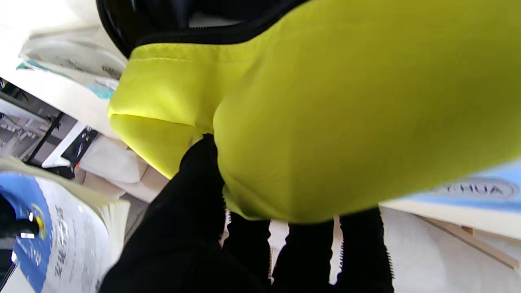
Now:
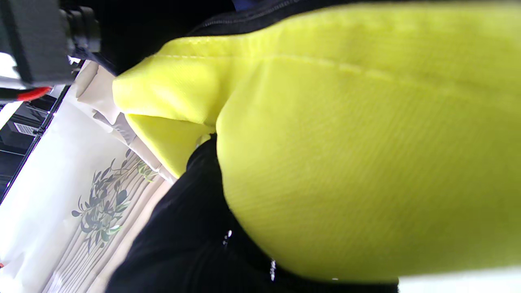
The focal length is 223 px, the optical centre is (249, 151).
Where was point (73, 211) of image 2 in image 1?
out of view
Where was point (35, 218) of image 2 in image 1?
out of view
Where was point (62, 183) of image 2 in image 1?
out of view
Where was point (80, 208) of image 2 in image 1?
out of view
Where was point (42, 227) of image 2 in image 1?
out of view
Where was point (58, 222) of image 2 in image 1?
out of view
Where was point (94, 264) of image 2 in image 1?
out of view
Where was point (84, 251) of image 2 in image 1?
out of view
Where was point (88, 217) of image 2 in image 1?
out of view
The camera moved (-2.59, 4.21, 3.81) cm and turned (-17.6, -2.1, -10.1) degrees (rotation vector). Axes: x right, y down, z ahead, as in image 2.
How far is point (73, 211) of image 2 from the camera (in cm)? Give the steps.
Same point in image 1: out of view, so can't triangulate
Estimated depth ≈ 77.0 cm
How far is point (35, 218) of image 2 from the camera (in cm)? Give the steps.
Same point in image 1: out of view, so can't triangulate
Estimated depth ≈ 80.0 cm
